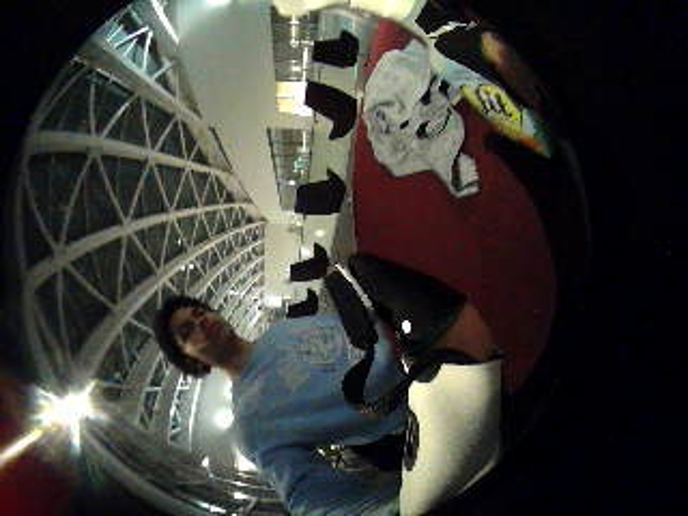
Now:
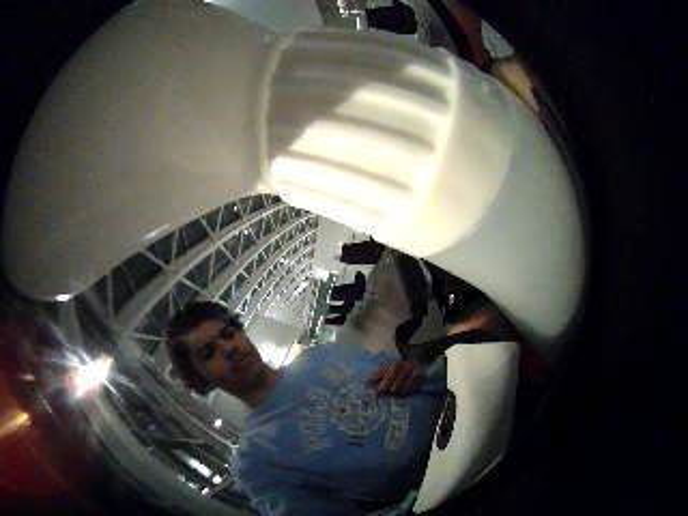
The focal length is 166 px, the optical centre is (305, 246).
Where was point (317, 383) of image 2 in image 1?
[283, 339]
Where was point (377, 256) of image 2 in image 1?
[324, 270]
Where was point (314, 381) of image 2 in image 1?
[281, 339]
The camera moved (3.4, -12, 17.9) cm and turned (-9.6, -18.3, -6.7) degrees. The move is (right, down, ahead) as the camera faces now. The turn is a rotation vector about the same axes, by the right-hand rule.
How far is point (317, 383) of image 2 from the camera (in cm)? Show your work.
In image 1: (283, 339)
Lens distortion: too large to triangulate
Estimated depth ≈ 31.2 cm
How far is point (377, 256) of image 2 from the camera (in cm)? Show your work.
In image 1: (324, 270)
Lens distortion: small
Corrected for the turn = (324, 270) rotated by (9.6, 18.3, 6.7) degrees = (380, 248)
Parallax in y = 248 - 256 = -8 px, too small to triangulate
Estimated depth ≈ 252.1 cm
